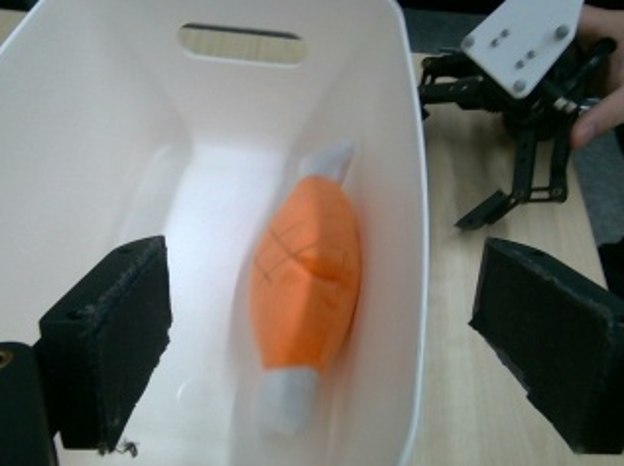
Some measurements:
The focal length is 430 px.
Prompt: Give your best guess for how wide the orange soft toy is.
a) 2.0 centimeters
b) 10.8 centimeters
c) 3.5 centimeters
d) 6.1 centimeters
Response: d) 6.1 centimeters

Prompt: how long the orange soft toy in real life
a) 8.7 centimeters
b) 4.6 centimeters
c) 2.4 centimeters
d) 16.7 centimeters
Response: d) 16.7 centimeters

